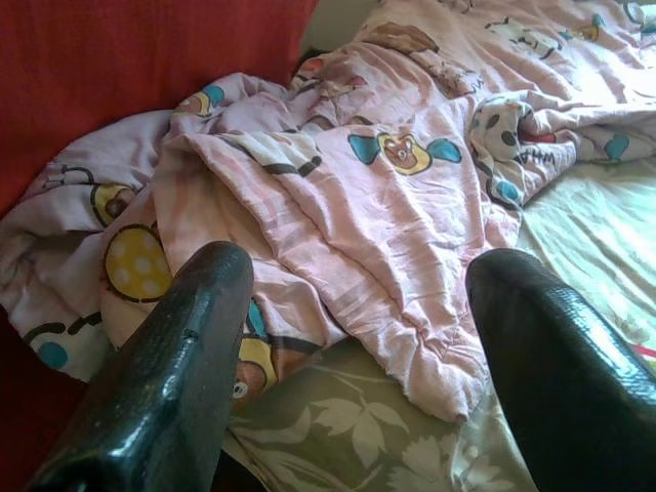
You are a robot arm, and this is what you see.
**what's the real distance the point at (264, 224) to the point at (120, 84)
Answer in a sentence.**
The distance from the point at (264, 224) to the point at (120, 84) is 23.2 centimeters.

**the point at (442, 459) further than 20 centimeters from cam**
yes

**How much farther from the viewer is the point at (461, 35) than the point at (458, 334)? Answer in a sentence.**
The depth of the point at (461, 35) minus the depth of the point at (458, 334) comes out to 53.6 centimeters.

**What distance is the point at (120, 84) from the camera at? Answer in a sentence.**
The point at (120, 84) lies at roughly 42.7 centimeters from the camera.

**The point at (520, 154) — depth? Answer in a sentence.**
The photo places the point at (520, 154) at a depth of 56.8 centimeters.

